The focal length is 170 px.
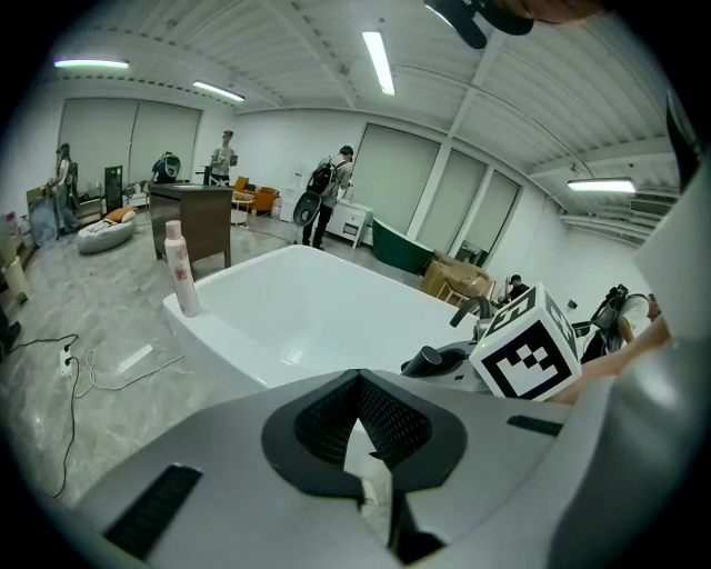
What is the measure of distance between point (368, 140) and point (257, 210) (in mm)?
2929

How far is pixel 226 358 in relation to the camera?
0.265 m

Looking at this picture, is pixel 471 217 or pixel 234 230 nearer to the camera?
pixel 234 230

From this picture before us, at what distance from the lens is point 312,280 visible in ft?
3.100

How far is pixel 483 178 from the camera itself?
8.294ft

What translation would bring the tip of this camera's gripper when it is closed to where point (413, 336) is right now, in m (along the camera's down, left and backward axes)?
(0.244, -0.326, -0.820)

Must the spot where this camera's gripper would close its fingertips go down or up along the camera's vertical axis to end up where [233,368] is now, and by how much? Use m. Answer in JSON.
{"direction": "down", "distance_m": 0.109}

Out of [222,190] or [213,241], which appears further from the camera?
[213,241]

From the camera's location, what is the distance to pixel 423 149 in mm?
2690

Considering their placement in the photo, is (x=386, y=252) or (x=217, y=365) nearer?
(x=217, y=365)

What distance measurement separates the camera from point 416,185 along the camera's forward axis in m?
3.027

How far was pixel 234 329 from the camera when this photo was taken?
12.95 inches

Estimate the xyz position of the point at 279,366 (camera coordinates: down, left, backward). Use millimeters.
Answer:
(161, 153, -299)

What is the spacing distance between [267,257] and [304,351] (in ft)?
1.781

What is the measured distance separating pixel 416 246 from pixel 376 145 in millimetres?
2309

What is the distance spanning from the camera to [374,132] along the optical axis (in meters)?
2.767

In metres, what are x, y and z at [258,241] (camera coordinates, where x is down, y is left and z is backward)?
(-0.656, 1.473, -2.274)

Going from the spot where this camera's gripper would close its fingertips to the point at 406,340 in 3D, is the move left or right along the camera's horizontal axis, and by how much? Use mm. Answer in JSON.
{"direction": "right", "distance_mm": 284}

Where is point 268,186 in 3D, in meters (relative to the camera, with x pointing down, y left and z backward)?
(-2.604, 2.310, -3.739)

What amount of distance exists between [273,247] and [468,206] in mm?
3701

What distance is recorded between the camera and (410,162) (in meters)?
2.870

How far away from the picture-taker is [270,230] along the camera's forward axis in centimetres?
286.2

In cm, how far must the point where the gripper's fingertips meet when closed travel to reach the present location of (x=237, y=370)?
30.7

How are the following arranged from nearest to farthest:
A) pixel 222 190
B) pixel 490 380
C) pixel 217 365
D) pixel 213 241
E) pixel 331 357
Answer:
pixel 490 380
pixel 217 365
pixel 331 357
pixel 222 190
pixel 213 241

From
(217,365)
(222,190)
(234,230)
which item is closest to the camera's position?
(217,365)

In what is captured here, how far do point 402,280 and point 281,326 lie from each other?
2.287m

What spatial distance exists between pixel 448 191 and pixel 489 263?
1736 mm
